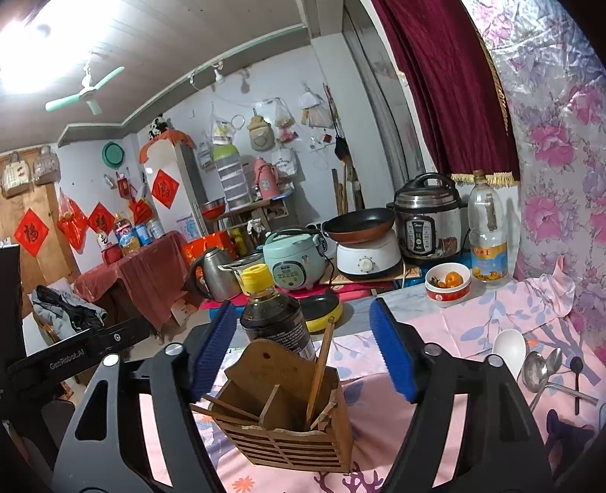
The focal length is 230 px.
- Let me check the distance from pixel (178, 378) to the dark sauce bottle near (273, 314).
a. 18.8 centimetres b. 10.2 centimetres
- a.
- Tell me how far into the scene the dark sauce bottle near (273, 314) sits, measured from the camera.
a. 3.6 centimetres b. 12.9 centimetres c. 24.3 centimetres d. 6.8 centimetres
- c.
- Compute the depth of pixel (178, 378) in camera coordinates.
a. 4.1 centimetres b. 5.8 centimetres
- b.
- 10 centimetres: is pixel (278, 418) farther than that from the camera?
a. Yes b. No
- a.
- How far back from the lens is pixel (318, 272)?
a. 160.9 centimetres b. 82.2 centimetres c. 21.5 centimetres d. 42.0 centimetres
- b.
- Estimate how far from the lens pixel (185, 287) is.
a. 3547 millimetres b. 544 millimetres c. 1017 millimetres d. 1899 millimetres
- d.
